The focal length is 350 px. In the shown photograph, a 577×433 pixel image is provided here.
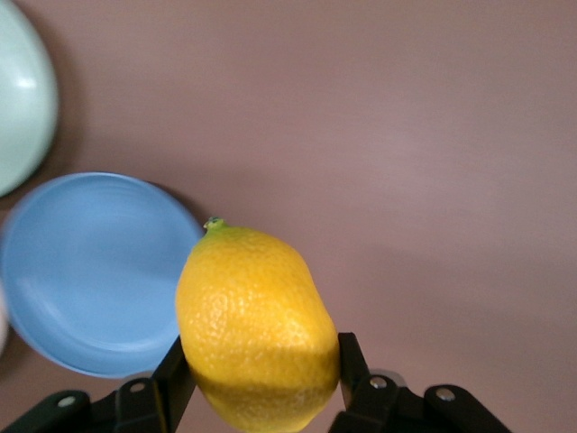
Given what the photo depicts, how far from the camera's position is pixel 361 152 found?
0.326 metres

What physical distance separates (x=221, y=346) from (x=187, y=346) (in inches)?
0.67

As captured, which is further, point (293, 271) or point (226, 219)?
point (226, 219)

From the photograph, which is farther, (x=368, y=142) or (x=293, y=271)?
(x=368, y=142)

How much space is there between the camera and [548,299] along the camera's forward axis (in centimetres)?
35.1

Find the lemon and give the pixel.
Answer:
(257,327)

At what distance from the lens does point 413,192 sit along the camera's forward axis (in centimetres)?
33.2

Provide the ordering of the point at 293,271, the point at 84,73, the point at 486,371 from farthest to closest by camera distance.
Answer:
the point at 486,371 → the point at 84,73 → the point at 293,271

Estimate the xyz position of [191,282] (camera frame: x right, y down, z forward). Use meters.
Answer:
(-0.038, 0.025, 0.133)

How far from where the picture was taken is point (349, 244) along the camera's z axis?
339mm

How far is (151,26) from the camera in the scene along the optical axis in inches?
12.06

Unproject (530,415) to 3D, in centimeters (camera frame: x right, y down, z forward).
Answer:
(25.7, 21.2, 37.1)

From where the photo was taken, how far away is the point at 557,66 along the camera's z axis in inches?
12.45

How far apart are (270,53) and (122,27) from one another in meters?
0.133

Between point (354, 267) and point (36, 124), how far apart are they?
311mm

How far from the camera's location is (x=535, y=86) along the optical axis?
0.319 metres

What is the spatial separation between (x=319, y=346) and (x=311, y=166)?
22.1cm

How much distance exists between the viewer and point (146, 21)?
1.002 feet
